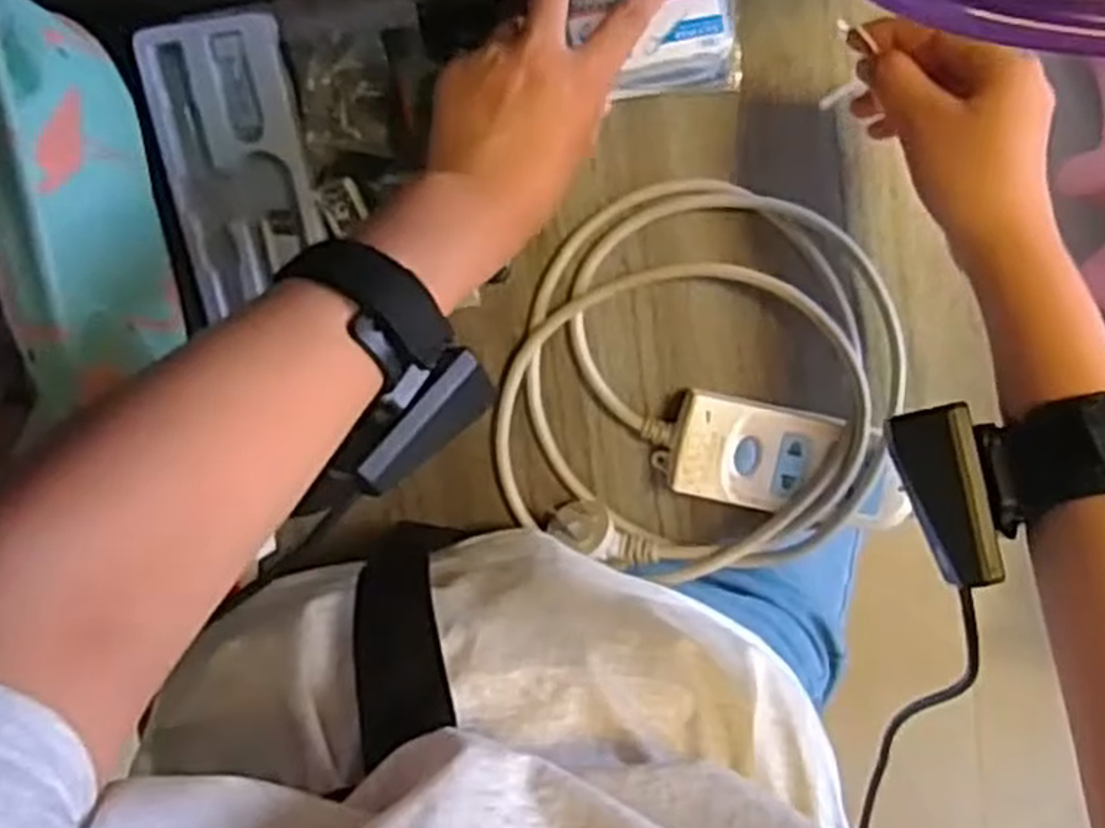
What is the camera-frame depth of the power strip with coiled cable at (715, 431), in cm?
50.7
